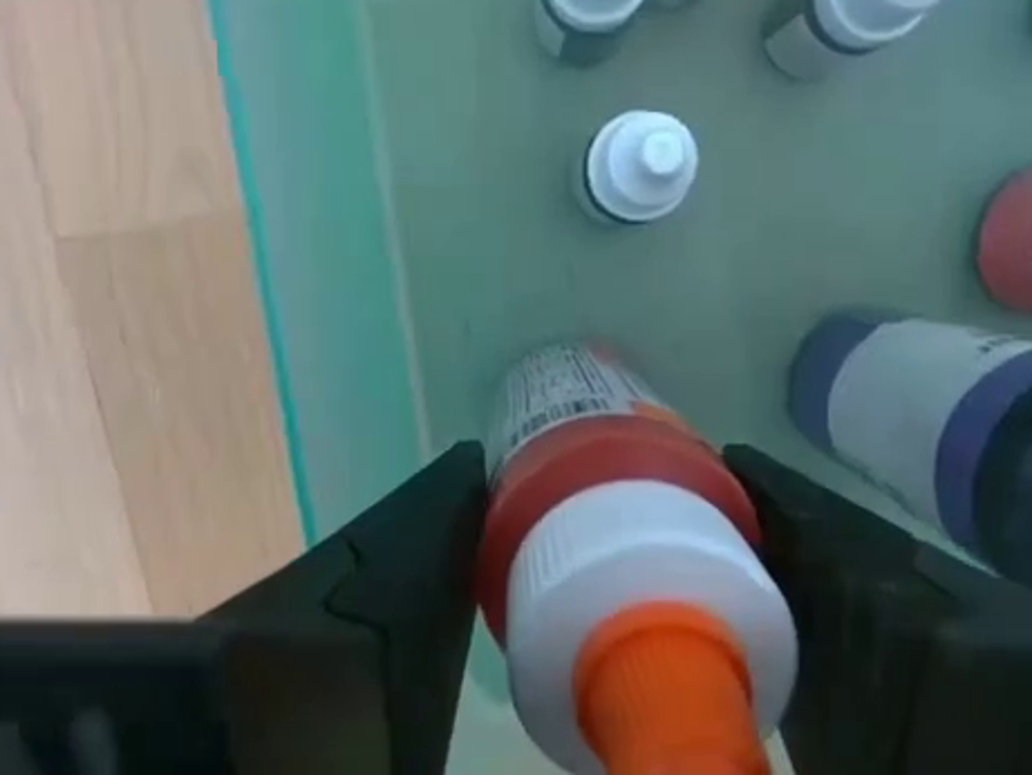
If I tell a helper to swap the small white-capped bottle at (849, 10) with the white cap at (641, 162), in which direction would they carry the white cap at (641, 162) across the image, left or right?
right
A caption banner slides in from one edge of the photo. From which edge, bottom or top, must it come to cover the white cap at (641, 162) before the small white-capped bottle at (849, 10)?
bottom
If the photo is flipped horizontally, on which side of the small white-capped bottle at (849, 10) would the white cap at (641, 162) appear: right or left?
right
